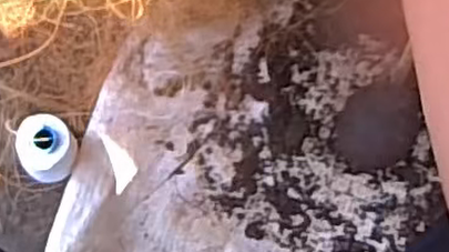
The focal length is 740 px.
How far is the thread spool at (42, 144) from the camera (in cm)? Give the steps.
Edges: (46, 113), (46, 183)
Real size ≈ 6.9 cm
Size in pixels = 183 − 113 = 70 px
Depth = focal length × real size ÷ size in pixels = 740 × 6.9 ÷ 70 = 72.9 cm
